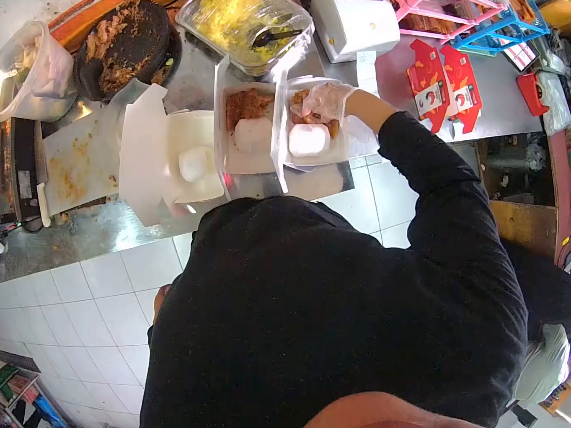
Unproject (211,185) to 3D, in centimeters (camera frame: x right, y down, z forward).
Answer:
(-16.5, -6.4, 55.9)

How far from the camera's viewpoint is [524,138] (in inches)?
40.46

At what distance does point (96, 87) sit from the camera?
17.79 inches

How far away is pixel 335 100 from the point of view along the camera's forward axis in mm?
423

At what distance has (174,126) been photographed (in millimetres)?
498

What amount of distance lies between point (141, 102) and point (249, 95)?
224 mm

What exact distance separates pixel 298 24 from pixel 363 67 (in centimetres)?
22.5

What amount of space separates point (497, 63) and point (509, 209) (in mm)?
866

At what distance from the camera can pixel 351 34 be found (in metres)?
0.49

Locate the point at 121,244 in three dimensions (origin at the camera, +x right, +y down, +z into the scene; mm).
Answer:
(-417, 81, 560)

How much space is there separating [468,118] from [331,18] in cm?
47.7

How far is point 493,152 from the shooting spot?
1.26 meters

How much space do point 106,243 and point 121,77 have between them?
41.8cm

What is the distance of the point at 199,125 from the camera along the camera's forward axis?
511mm

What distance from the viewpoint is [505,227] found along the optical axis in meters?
1.12

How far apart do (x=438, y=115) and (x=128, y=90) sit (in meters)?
0.77

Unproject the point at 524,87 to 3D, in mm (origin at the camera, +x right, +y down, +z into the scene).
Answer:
(1122, -592, 699)

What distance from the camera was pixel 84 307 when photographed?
1401 mm
